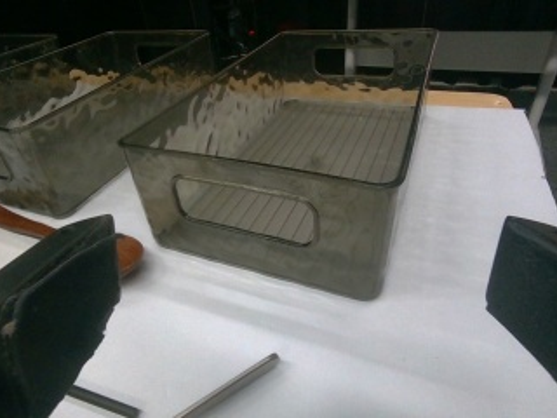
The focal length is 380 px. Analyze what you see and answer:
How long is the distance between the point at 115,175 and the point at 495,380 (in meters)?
0.299

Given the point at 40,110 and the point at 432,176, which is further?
the point at 40,110

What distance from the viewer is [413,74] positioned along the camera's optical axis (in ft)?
1.220

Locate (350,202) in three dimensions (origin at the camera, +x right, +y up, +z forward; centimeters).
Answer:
(3.2, 0.3, 16.9)

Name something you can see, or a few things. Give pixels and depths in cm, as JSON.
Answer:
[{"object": "wooden spoon", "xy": [16, 222], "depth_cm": 27.1}, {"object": "thin metal utensil", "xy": [227, 387], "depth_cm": 16.1}]

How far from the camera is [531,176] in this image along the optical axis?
28.8 centimetres

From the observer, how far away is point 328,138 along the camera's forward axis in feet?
1.159

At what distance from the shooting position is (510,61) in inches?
60.35

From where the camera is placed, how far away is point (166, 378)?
0.176 metres

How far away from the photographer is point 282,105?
1.378 ft

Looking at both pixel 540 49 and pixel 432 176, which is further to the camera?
pixel 540 49

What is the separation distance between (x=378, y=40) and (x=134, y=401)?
14.03 inches

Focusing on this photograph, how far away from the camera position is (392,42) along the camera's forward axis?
0.362m

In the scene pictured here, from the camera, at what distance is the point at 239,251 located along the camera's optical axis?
0.220 metres

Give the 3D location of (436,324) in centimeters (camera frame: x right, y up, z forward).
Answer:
(7.8, -5.8, 19.1)

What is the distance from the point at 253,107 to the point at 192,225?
0.174m

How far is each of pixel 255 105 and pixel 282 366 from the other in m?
0.254

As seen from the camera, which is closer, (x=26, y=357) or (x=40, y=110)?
(x=26, y=357)
